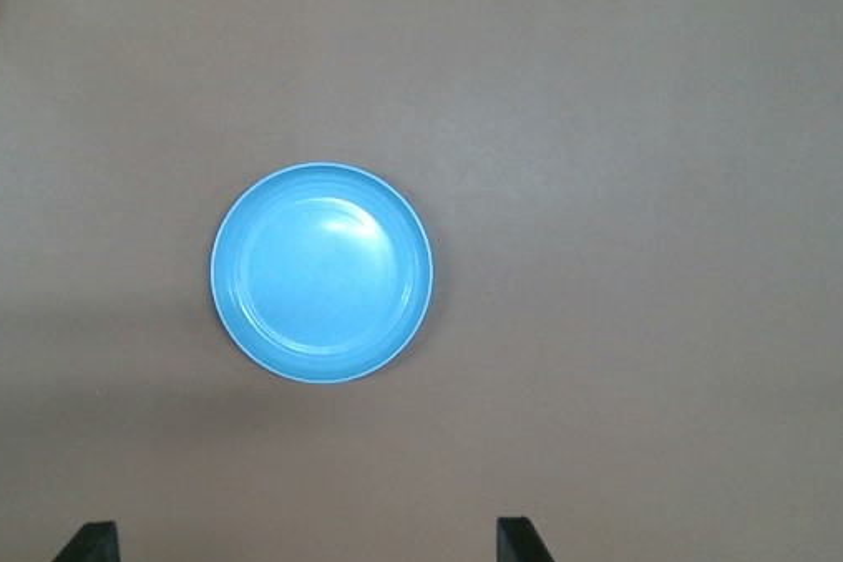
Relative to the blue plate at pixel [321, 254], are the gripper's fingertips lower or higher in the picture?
Lower.
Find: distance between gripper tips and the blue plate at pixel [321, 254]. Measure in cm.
43.4 centimeters.
